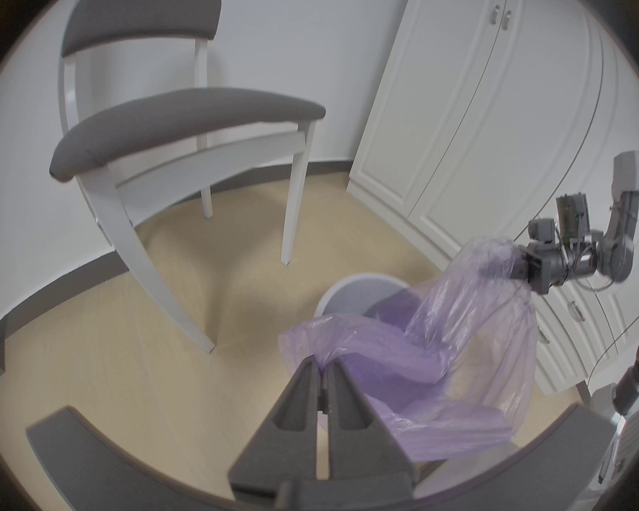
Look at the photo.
[INFO] depth margin pixel x=446, y=226 over pixel x=268, y=144: 43 cm.
[INFO] closest between pixel x=338, y=221 and pixel x=271, y=365: Pixel x=271, y=365.
[INFO] distance from pixel x=338, y=221 to pixel x=271, y=365: 63 cm.
[INFO] point-to-point distance pixel x=268, y=144–pixel x=446, y=226: 74 cm.
[INFO] pixel x=246, y=176 depth (from camera): 81 cm.
